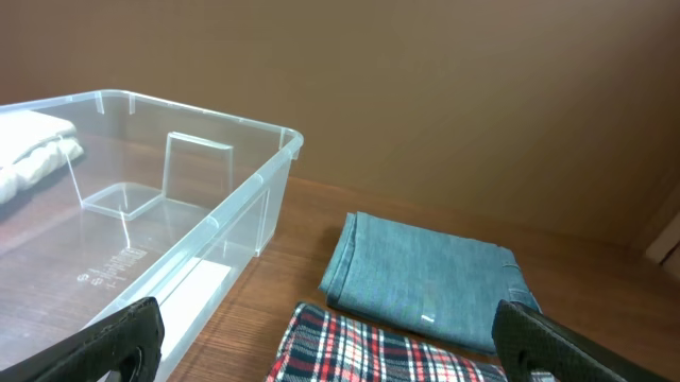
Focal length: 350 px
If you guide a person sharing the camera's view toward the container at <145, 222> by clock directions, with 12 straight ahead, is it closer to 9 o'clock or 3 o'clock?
9 o'clock

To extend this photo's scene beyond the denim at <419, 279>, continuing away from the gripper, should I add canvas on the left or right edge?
Right

